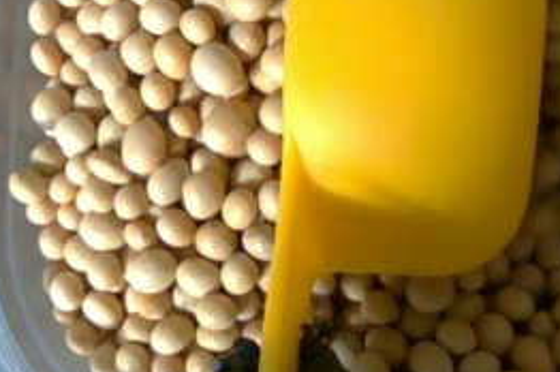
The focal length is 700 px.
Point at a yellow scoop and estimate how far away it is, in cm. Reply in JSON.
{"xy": [415, 50], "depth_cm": 8.5}
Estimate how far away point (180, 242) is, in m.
0.11
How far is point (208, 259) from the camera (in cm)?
11.3
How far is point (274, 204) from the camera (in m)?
0.11
